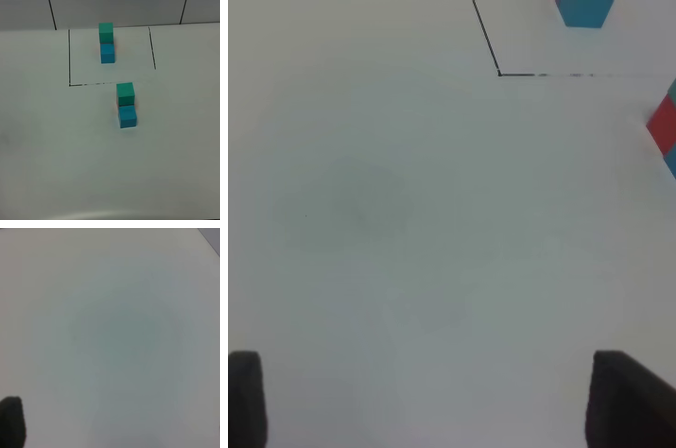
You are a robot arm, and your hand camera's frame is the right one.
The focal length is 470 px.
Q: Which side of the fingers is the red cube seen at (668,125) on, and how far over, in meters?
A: 0.235 meters right
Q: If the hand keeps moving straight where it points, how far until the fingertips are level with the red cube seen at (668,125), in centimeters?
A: 34.3 centimeters
